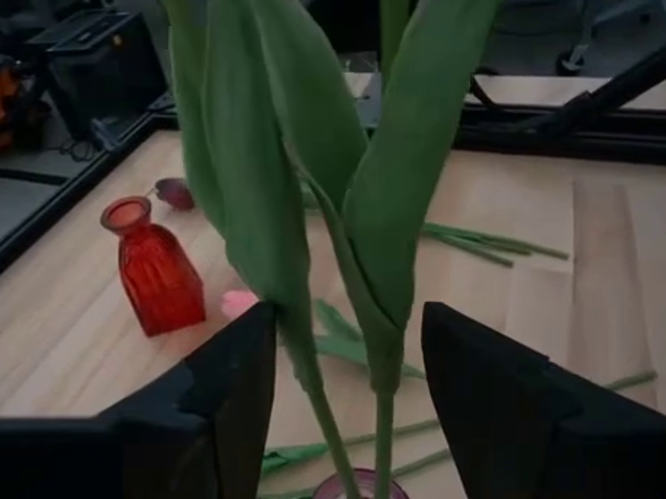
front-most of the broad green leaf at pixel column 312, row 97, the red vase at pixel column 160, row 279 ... The broad green leaf
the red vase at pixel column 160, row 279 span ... 0.115 metres
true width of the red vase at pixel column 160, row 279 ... 0.051 metres
